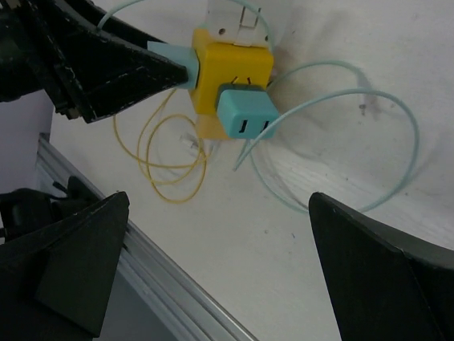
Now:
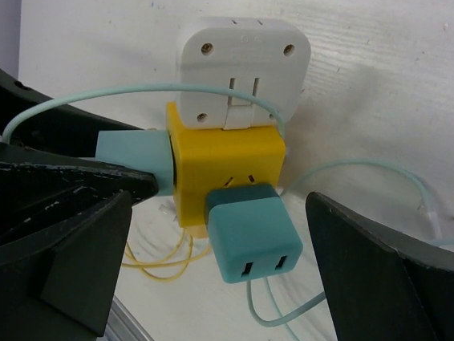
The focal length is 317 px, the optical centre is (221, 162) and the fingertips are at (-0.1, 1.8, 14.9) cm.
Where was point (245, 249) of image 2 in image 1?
[243, 112]
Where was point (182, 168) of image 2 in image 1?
[204, 62]
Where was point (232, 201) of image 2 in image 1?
[236, 89]
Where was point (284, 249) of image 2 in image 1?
[267, 117]
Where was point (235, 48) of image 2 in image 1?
out of view
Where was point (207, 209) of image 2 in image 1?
[218, 96]
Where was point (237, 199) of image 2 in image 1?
[239, 89]
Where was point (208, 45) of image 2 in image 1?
out of view
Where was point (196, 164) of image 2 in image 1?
[215, 61]
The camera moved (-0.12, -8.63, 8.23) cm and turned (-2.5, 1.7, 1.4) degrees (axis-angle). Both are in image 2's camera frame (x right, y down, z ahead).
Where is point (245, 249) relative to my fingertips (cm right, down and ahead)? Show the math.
In image 1: (243, 112)
Lens distortion: small
Without the rotation = (243, 112) rotated by (2.5, -1.7, -1.4) degrees = (232, 97)
Shift in y = 97 - 249 = -152 px
Pixels from centre = 97 - 162 = -65 px
Depth = (focal length × move down - pixels from centre × move ahead) / shift = (317 × (-8.63) - (-65) × 8.23) / (-152) = (-2735.71 - (-534.95)) / (-152) = -2200.76 / (-152) = 14.5 cm
Right of the camera = (x - centre x) × depth / focal length = (245 - 221) × 14.5 / 317 = 1.1 cm
Down from the camera = (y - centre y) × depth / focal length = (249 - 162) × 14.5 / 317 = 4.0 cm
From the fingertips = (right, down, depth) - fingertips = (1.1, 4.0, 14.5) - (-0.1, 1.8, 14.9) = (1.2, 2.2, -0.4) cm
If I closed now, would that point be between the fingertips? maybe
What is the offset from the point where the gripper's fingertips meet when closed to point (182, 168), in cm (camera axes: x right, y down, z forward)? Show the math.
In image 1: (204, 62)
Lens distortion: small
Without the rotation = (204, 62) rotated by (2.5, -1.7, -1.4) degrees = (192, 47)
Shift in y = 47 - 168 = -121 px
Pixels from centre = 47 - 162 = -115 px
Depth = (focal length × move down - pixels from centre × move ahead) / shift = (317 × (-8.63) - (-115) × 8.23) / (-121) = (-2735.71 - (-946.45)) / (-121) = -1789.26 / (-121) = 14.8 cm
Right of the camera = (x - centre x) × depth / focal length = (182 - 221) × 14.8 / 317 = -1.8 cm
Down from the camera = (y - centre y) × depth / focal length = (168 - 162) × 14.8 / 317 = 0.3 cm
From the fingertips = (right, down, depth) - fingertips = (-1.8, 0.3, 14.8) - (-0.1, 1.8, 14.9) = (-1.7, -1.5, -0.1) cm
If I closed now, would that point be between the fingertips? maybe
